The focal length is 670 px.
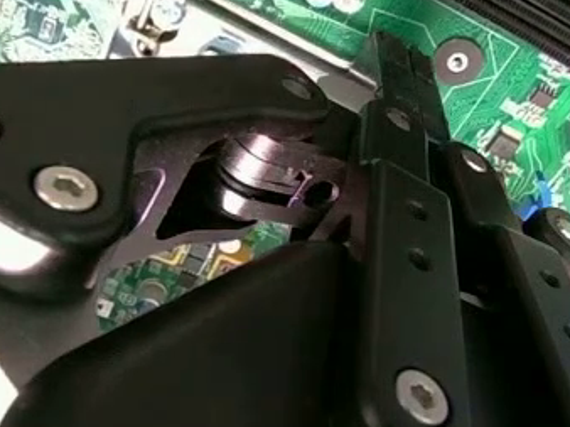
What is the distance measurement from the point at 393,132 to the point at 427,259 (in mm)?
38

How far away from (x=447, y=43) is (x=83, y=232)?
107 mm

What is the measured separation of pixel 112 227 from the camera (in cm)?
7.6

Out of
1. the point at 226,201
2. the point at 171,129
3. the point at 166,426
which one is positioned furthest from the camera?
the point at 226,201

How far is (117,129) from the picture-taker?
8.8 cm

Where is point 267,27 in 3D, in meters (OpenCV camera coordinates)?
(-0.004, -0.043, 0.155)

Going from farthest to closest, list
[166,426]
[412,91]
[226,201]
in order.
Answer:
[412,91], [226,201], [166,426]

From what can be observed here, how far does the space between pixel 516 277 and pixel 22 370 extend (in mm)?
66

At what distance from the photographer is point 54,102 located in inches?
3.41

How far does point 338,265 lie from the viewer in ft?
0.300

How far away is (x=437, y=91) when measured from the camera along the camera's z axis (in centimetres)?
14.9

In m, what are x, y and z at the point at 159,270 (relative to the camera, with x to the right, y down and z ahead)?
(-0.037, 0.017, 0.204)

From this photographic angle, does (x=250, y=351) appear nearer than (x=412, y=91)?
Yes

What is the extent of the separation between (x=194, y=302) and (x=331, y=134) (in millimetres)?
57

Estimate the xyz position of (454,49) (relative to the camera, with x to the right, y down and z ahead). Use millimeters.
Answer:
(40, -38, 153)

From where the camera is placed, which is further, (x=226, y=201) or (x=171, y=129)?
(x=226, y=201)

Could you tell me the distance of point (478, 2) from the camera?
140 millimetres

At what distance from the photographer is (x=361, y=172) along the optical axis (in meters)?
0.109

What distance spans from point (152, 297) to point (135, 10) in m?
0.091

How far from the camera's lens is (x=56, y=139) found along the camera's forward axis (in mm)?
82

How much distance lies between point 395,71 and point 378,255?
0.231 feet

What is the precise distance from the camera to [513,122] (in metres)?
0.163

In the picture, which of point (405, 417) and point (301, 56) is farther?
point (301, 56)
